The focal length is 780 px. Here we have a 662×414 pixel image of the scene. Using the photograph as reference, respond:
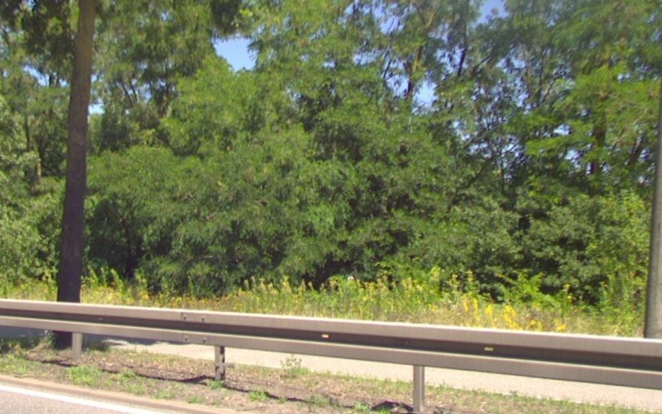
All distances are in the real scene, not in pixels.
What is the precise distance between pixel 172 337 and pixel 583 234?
480 inches

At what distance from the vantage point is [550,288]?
1868cm

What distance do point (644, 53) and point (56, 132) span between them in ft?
62.9

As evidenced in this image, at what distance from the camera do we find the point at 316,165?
19.9 metres

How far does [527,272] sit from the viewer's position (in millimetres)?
18539

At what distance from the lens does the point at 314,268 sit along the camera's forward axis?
60.5 ft

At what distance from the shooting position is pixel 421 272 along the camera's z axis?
18719 millimetres

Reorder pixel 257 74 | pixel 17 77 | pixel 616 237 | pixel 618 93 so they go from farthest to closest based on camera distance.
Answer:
pixel 17 77
pixel 257 74
pixel 618 93
pixel 616 237

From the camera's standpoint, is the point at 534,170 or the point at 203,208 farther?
the point at 534,170

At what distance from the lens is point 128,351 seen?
377 inches

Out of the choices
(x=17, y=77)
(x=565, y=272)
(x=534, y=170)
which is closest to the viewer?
(x=565, y=272)

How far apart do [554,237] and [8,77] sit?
19.2 m

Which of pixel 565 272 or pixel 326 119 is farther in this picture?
pixel 326 119

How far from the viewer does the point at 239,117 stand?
20760 millimetres

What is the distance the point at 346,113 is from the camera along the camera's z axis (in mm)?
20462

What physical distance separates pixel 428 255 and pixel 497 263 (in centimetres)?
169

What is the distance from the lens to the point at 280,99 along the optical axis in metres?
22.4

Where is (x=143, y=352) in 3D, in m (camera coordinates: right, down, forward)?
(-2.43, 1.85, 9.91)

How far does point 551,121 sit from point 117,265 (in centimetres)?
1377

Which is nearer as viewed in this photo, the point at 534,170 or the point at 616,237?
the point at 616,237

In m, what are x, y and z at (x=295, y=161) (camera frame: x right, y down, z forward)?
(-0.88, -1.05, 18.77)

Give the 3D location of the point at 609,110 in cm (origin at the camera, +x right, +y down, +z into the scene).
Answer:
(564, -194, 1789)

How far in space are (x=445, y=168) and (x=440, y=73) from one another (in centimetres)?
263
